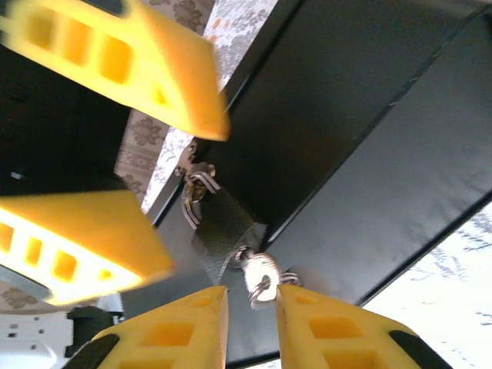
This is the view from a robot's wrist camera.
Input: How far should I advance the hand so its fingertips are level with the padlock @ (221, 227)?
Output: I'd say 4.0 cm.
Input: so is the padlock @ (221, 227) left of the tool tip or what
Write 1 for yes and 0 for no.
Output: 1
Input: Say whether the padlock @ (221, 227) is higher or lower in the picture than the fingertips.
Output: The padlock @ (221, 227) is higher in the picture.
